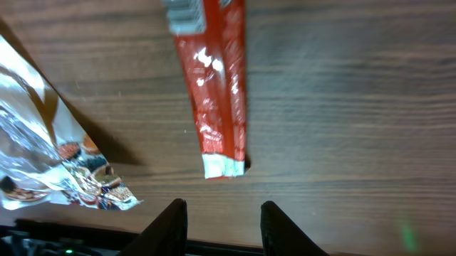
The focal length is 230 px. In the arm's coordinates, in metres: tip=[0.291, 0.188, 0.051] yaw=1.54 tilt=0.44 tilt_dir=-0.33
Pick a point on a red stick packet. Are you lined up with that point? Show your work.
Red stick packet: pixel (206, 20)
Going straight down, the gripper lands at: (239, 117)
Offset right in the picture ≈ -0.016 m
Offset up in the picture ≈ 0.053 m
Picture right, in the arm's axes = (cos(yaw), sin(yaw)) = (cos(1.54), sin(1.54)) = (0.031, 1.000)
Picture up, in the arm's axes = (-sin(yaw), cos(yaw)) = (-1.000, 0.031)
Move = offset right · picture right + offset up · picture up = -0.016 · (0.031, 1.000) + 0.053 · (-1.000, 0.031) = (-0.053, -0.014) m
Target = tip + move = (0.291, 0.188) + (-0.053, -0.014) = (0.238, 0.174) m
Length of the move = √((-0.053)² + (-0.014)²) = 0.055 m
Lined up (within 0.02 m)? 0.055 ≥ 0.02, so no
